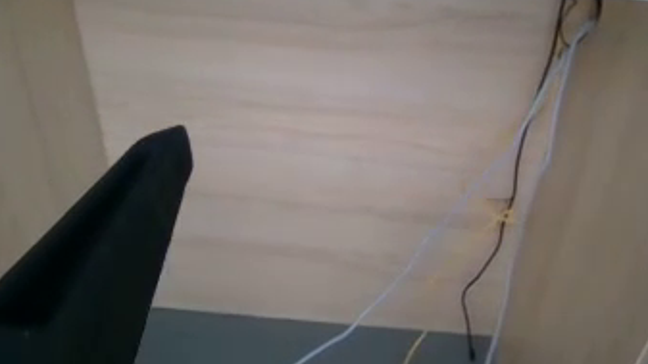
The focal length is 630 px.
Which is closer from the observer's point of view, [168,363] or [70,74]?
[70,74]

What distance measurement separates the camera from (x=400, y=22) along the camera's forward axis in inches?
33.30

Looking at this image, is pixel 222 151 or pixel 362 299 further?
pixel 362 299

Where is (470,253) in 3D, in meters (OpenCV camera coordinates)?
(0.260, 0.127, 1.077)

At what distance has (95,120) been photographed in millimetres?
1007

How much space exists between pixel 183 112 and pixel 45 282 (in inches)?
36.76

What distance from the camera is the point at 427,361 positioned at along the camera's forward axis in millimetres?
1163

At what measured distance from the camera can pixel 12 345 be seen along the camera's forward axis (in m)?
0.081

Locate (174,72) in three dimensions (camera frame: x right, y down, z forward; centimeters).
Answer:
(-21.9, -16.2, 95.2)

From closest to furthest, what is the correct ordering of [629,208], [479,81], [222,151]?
[629,208] < [479,81] < [222,151]

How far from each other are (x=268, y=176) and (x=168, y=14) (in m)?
0.304

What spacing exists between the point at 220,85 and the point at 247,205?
0.236 m

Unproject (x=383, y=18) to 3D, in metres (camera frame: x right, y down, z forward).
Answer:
(0.084, -0.223, 0.846)

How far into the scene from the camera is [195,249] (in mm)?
1187

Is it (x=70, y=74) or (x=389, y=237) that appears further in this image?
(x=389, y=237)

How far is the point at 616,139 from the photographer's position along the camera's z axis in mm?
670

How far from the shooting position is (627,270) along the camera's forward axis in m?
0.621

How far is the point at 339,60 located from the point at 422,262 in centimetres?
41.6

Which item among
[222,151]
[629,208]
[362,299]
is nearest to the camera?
[629,208]

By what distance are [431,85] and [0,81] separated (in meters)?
0.557

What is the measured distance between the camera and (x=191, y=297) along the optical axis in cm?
127.6

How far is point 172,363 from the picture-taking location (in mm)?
1193

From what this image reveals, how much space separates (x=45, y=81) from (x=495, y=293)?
80.4 cm
